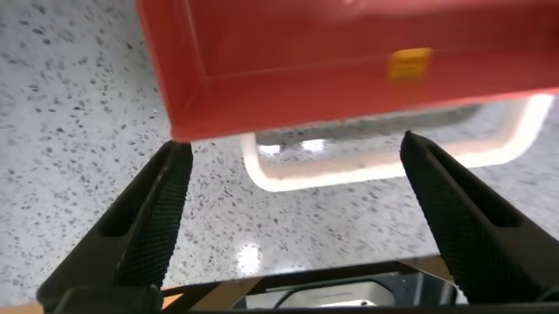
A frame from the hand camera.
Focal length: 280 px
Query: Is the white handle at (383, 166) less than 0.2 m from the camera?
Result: Yes
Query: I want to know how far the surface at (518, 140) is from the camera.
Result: 0.150 m
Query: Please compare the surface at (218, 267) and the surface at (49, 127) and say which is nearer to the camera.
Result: The surface at (49, 127)
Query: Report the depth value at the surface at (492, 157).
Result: 0.155 m
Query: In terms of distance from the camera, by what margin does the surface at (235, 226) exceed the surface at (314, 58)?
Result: 0.055 m
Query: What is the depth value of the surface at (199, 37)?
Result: 0.138 m
